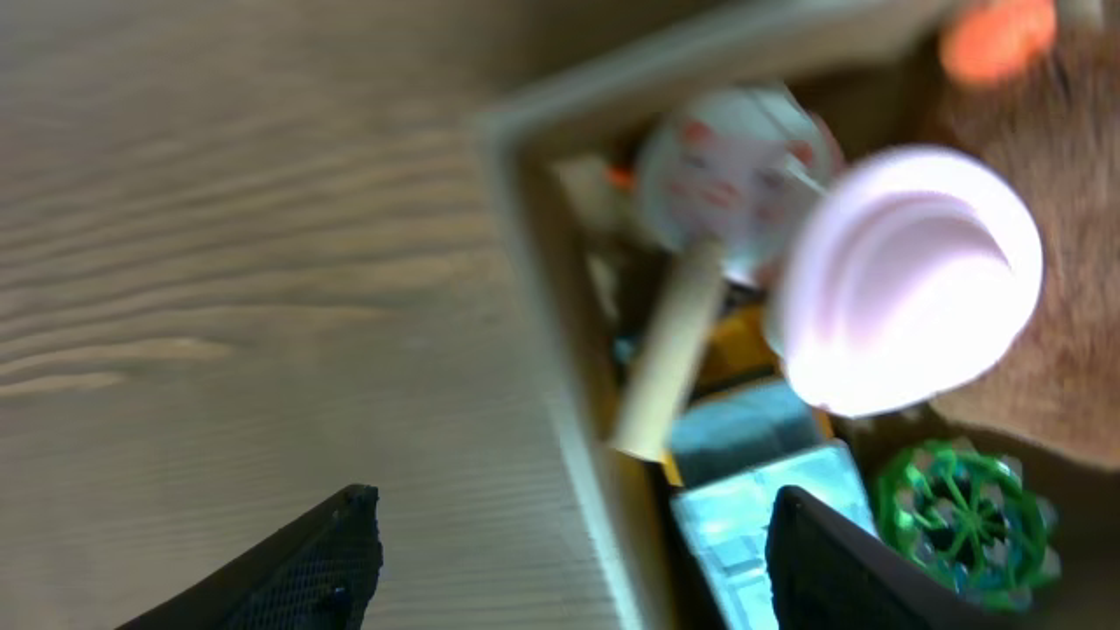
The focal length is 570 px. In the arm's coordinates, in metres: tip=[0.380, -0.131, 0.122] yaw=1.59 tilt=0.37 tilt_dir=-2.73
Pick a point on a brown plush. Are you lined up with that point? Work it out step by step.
Brown plush: pixel (1036, 125)
Spot straight below the gripper: (580, 454)
Gap right in the image ≈ 0.101 m
Gap up in the image ≈ 0.076 m
Image right, in the arm's axes = (cos(yaw), sin(yaw)) = (cos(1.59), sin(1.59)) = (-0.019, 1.000)
Image up, in the arm's axes = (-sin(yaw), cos(yaw)) = (-1.000, -0.019)
Move = gap right · image right + gap up · image up = 0.101 · (-0.019, 1.000) + 0.076 · (-1.000, -0.019) = (-0.078, 0.100) m
New position = tip + move = (0.380, -0.131) + (-0.078, 0.100) = (0.302, -0.031) m
Length of the move = √((-0.078)² + 0.100²) = 0.127 m
Lined up (within 0.02 m)? 0.127 ≥ 0.02, so no
